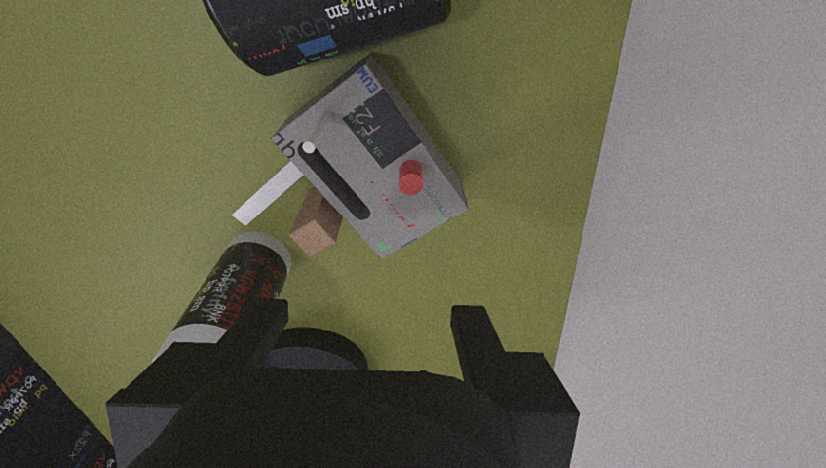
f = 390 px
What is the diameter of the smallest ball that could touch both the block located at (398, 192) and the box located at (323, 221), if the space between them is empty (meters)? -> About 0.005 metres
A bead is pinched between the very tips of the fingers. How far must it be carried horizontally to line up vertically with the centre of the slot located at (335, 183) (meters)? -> About 0.032 metres
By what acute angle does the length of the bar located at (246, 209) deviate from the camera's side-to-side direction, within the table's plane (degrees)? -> About 40 deg
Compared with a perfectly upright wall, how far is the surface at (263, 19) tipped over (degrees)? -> About 74 deg
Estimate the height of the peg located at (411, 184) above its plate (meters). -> About 0.021 metres
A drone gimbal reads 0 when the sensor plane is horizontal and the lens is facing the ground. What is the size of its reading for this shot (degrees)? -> About 34 deg
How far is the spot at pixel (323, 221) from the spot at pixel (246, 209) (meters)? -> About 0.093 metres
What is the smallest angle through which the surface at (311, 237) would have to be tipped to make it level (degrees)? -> About 0 deg
